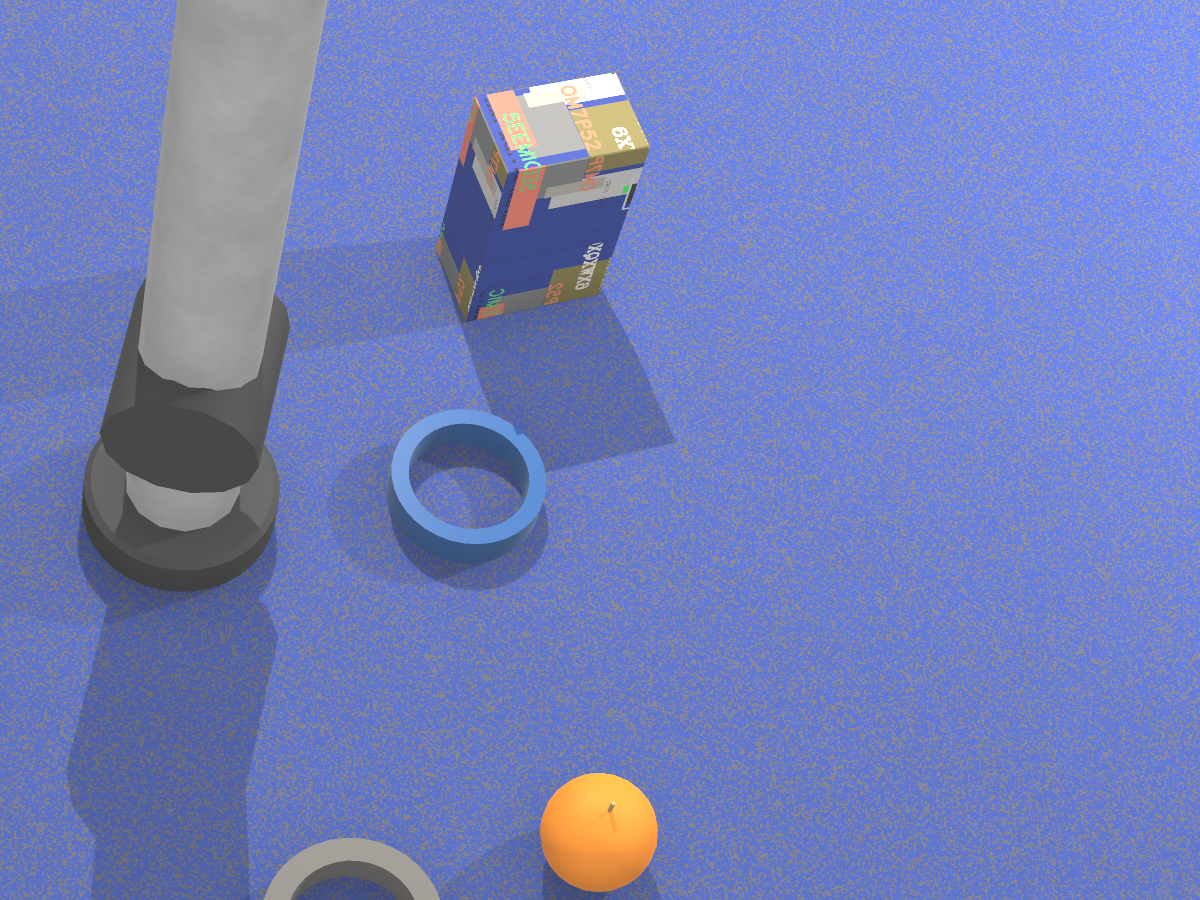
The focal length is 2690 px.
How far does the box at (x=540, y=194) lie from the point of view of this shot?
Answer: 166 cm
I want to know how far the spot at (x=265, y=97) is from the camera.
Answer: 126 cm
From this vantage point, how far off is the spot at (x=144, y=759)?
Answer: 156 cm
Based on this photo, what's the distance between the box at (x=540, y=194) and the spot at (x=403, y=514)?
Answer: 21 cm
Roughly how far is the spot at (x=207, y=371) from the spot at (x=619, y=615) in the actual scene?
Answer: 34 cm
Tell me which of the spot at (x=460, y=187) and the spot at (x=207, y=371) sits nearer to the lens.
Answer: the spot at (x=207, y=371)
